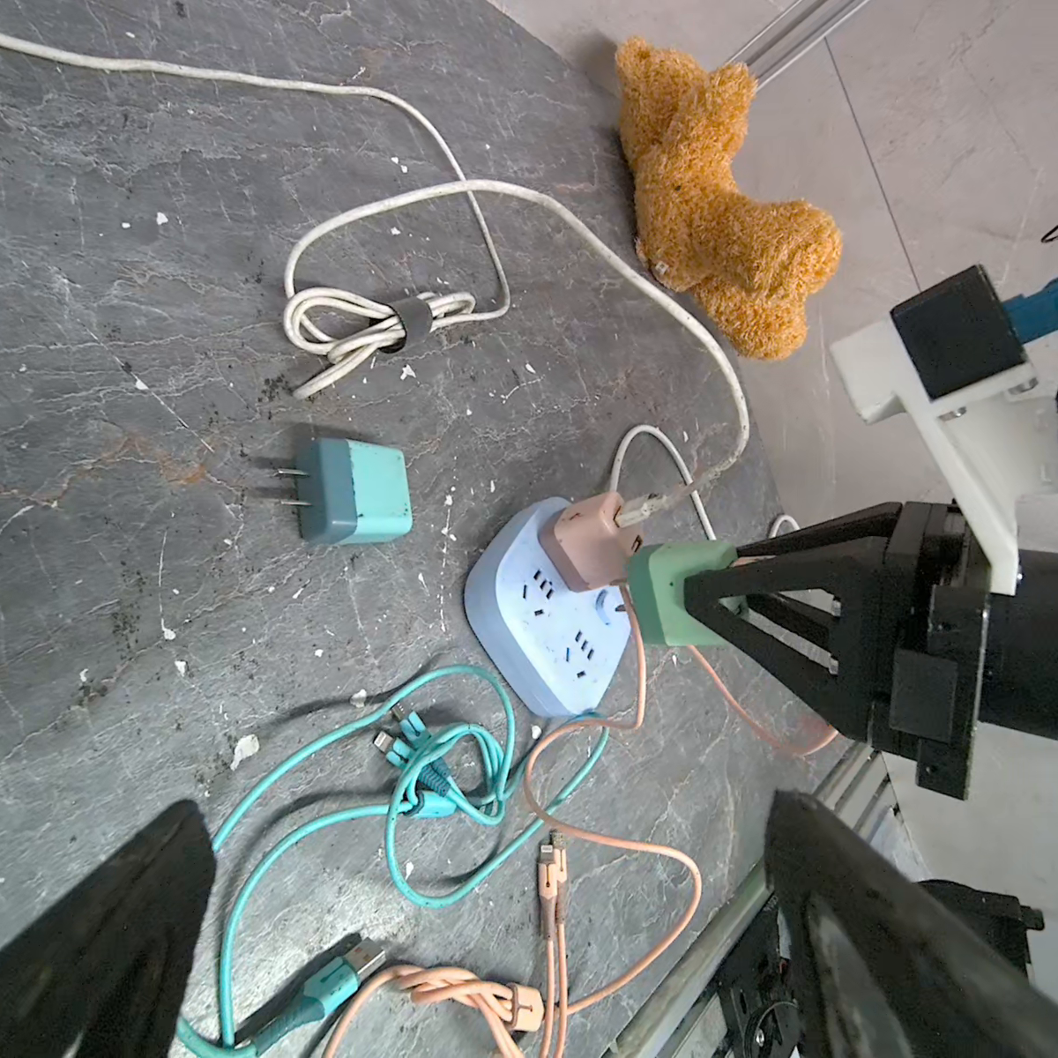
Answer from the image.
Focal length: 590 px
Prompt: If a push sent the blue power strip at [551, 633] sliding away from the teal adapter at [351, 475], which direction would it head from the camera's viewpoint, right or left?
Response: right

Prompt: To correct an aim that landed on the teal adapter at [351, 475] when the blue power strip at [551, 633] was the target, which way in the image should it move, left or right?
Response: right

